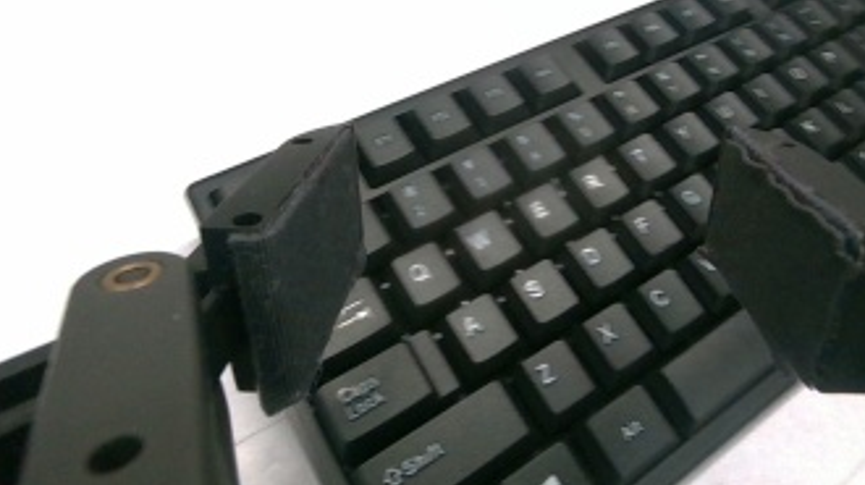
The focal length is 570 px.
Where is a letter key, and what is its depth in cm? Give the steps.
Position in the image: (546, 184)
Edges: (538, 190), (560, 235)
Size in pixels = sqrt((560 - 538)^2 + (235 - 190)^2) = 50 px
Physical size ≈ 1.4 cm
Depth = focal length * physical size / size in pixels = 570 * 1.4 / 50 = 16.0 cm
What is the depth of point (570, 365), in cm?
13.7
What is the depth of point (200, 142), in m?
0.176
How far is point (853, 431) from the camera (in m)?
0.159
